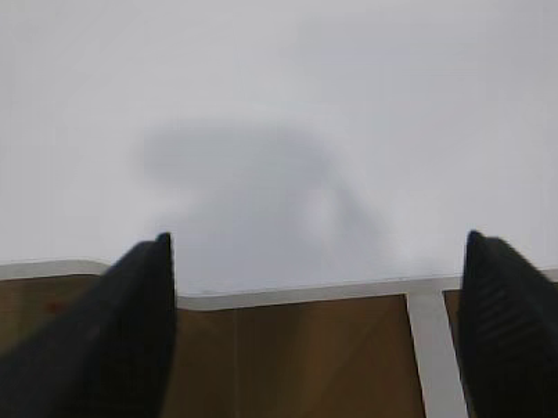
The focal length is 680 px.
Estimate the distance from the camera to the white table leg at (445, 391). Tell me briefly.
About 1.149 m from the camera.

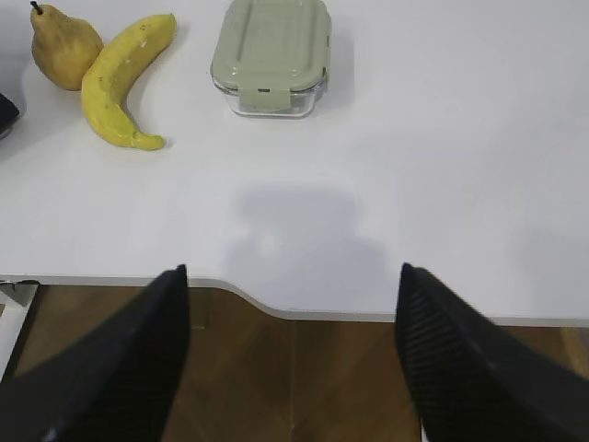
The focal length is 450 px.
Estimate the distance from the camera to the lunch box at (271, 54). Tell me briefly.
About 0.407 m from the camera.

